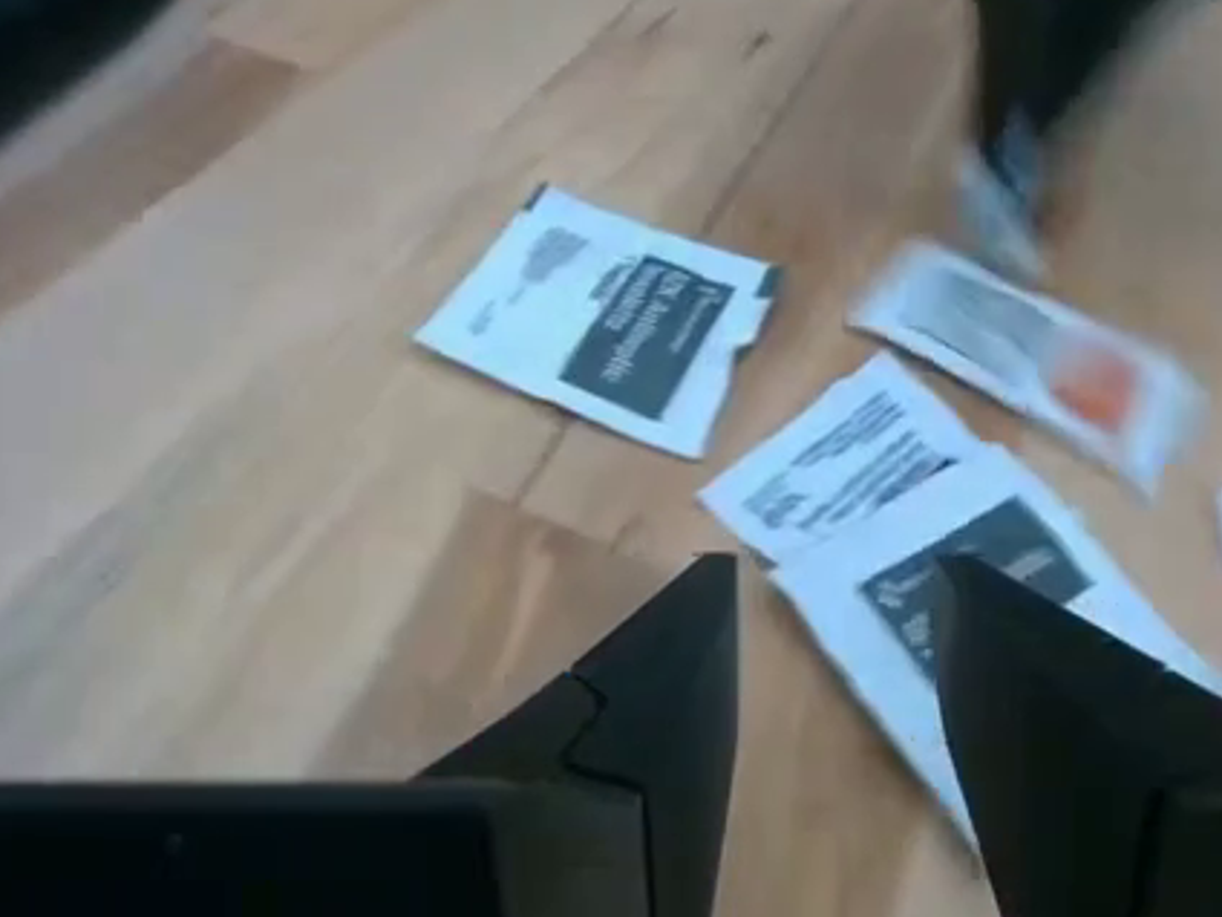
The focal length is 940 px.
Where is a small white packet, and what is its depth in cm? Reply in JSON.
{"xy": [1067, 370], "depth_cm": 18.8}
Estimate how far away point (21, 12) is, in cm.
21.6
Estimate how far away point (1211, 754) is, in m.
0.06
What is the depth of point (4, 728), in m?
0.12
